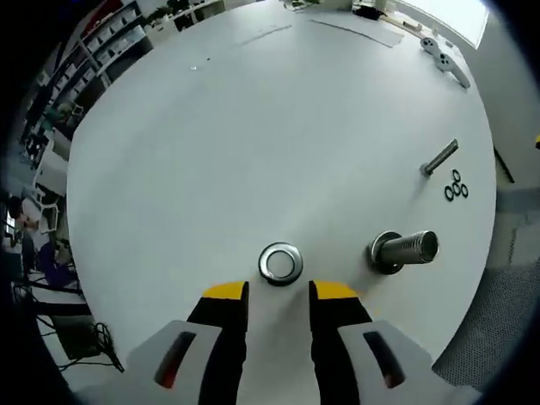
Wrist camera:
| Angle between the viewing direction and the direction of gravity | 20° |
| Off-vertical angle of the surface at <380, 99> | 90° |
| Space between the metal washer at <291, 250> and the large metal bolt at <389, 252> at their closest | 5.3 cm |
